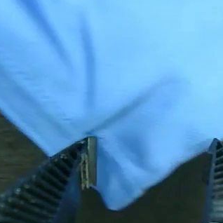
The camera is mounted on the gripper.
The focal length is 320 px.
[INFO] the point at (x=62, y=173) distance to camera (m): 0.106
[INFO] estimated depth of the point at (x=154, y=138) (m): 0.138
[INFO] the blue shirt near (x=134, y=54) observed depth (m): 0.127
